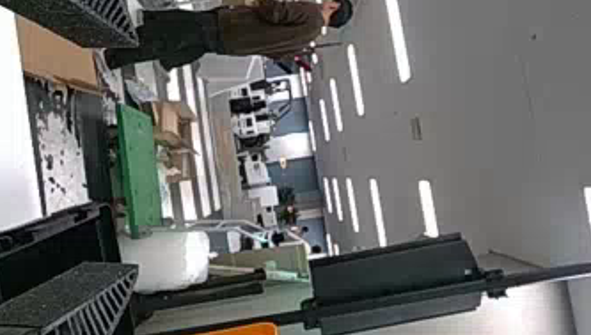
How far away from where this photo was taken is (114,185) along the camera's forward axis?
2.527 m

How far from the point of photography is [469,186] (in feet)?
11.193

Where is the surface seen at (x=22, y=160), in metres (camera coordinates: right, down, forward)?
(-0.382, -0.010, 0.518)

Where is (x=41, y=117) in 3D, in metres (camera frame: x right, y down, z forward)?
(-1.239, -0.242, 1.808)

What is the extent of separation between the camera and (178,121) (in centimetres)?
376.1

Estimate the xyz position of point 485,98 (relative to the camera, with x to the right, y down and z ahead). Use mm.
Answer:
(1425, -523, 2932)

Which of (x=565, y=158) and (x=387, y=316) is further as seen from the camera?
(x=565, y=158)

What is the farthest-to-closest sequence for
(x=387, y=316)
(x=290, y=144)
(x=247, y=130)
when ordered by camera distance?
(x=290, y=144)
(x=247, y=130)
(x=387, y=316)

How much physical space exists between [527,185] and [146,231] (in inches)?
98.77

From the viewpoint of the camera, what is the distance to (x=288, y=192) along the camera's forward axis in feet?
34.568

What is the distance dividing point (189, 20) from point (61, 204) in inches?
54.80

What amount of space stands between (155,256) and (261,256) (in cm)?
103.7

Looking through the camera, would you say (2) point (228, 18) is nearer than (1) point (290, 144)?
Yes

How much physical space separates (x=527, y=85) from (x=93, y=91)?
8.739 ft

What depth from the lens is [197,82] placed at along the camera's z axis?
607.7cm

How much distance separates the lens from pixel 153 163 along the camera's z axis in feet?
9.234

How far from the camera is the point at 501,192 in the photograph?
9.677 feet

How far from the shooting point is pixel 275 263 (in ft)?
10.153

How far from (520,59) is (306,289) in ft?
6.841

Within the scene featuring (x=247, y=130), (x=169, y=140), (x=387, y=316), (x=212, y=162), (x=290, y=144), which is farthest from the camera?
(x=290, y=144)

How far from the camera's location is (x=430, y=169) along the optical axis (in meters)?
4.208

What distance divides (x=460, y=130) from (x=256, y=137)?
6887 mm

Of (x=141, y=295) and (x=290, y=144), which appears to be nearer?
(x=141, y=295)
